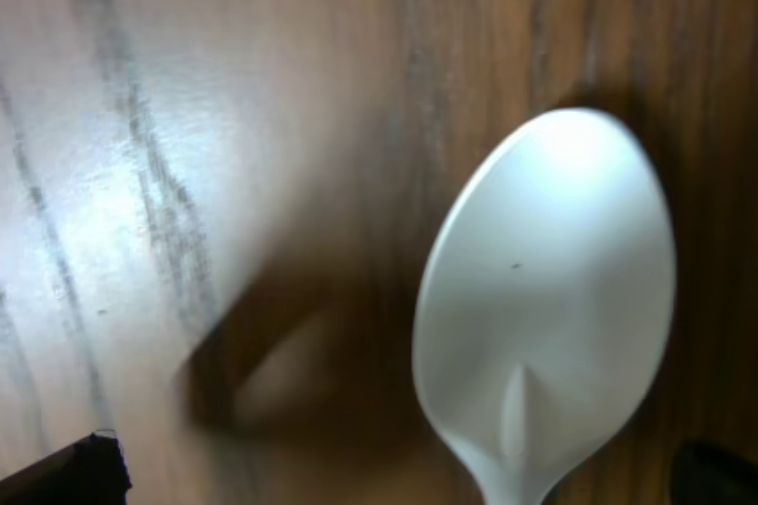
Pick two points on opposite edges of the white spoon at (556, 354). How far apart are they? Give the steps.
True size ~ 3.8 cm
Edge pixels: (420, 300), (645, 390)
Apparent size = sqrt((645 - 420)**2 + (390 - 300)**2) = 242 px
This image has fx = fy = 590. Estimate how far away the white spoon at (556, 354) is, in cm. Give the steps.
Depth = focal length * true size / apparent size = 590 * 3.8 / 242 = 9.3 cm
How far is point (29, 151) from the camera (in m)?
0.094
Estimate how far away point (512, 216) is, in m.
0.083
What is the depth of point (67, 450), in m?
0.085
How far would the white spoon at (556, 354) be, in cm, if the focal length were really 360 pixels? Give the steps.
Depth = focal length * true size / apparent size = 360 * 3.8 / 242 = 5.7 cm
